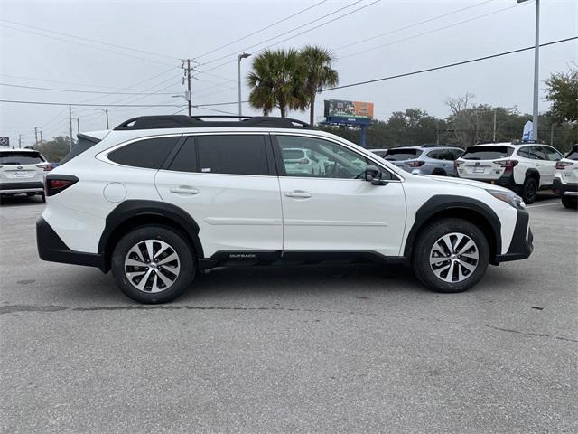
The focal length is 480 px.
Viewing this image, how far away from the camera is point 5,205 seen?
14570mm

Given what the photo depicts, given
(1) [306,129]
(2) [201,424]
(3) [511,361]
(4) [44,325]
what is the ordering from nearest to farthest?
(2) [201,424], (3) [511,361], (4) [44,325], (1) [306,129]

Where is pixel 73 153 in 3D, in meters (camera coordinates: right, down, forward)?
(-2.13, -0.63, 4.73)

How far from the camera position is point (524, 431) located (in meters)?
2.59

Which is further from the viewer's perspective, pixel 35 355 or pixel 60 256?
pixel 60 256

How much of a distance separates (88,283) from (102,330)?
5.28 feet

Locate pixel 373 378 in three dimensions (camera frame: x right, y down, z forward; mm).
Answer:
(558, 1065, 3162)

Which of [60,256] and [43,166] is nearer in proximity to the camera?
[60,256]

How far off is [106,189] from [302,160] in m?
1.92

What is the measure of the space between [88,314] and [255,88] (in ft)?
67.8

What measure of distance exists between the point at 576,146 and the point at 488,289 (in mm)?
7843

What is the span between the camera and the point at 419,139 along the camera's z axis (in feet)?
225

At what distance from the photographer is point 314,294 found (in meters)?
4.96

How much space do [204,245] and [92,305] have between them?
4.07ft

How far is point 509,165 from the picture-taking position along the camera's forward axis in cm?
1214

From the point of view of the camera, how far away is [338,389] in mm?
3025

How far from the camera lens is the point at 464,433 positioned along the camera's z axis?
2.58 metres

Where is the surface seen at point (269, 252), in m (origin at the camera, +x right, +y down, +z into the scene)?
(-0.19, 0.35, 4.70)

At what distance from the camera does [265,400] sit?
290 centimetres

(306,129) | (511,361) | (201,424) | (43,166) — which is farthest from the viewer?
(43,166)

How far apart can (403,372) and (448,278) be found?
193 centimetres

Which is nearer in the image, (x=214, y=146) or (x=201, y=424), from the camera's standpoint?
(x=201, y=424)

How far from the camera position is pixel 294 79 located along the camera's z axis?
2356cm
